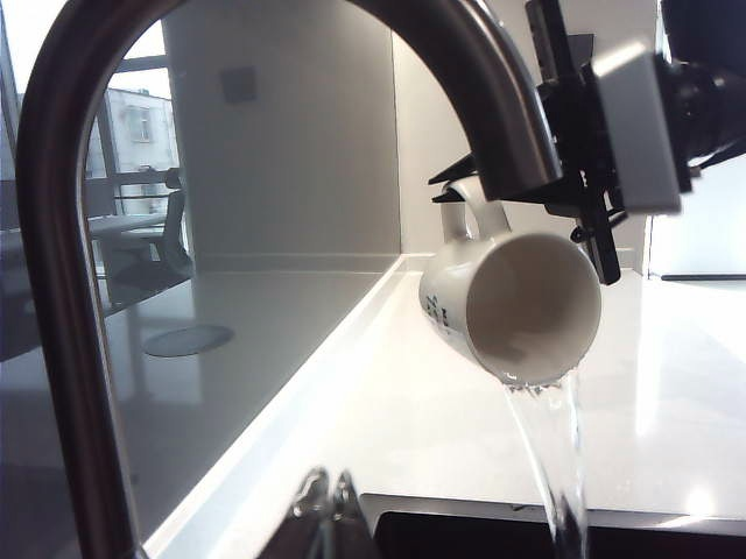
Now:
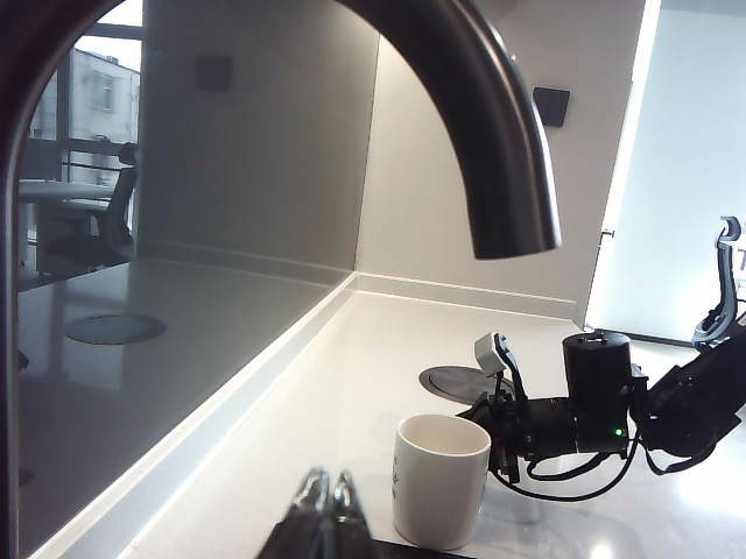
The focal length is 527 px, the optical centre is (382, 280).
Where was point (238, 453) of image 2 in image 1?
[318, 441]
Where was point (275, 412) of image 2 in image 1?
[346, 399]
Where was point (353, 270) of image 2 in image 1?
[401, 253]
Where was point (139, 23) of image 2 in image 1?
[162, 52]
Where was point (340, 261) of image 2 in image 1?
[386, 246]
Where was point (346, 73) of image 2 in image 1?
[362, 61]
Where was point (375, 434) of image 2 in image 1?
[445, 407]
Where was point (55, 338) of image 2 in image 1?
[137, 356]
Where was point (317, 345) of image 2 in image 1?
[376, 331]
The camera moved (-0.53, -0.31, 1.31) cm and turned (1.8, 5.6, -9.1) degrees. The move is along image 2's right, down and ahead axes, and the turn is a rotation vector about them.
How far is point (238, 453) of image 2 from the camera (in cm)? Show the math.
Match in image 1: (318, 441)
Lens distortion: small
With the camera's turn undone = (318, 441) rotated by (-1.8, -5.6, 9.1) degrees = (237, 446)
Shift in y = 446 − 453 = -7 px, too small to triangulate
Depth by eye ≈ 58.7 cm
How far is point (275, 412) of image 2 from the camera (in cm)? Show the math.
Match in image 1: (346, 399)
Lens distortion: small
With the camera's turn undone = (346, 399) rotated by (-1.8, -5.6, 9.1) degrees = (273, 407)
Shift in y = 407 − 412 = -5 px, too small to triangulate
Depth by eye ≈ 69.4 cm
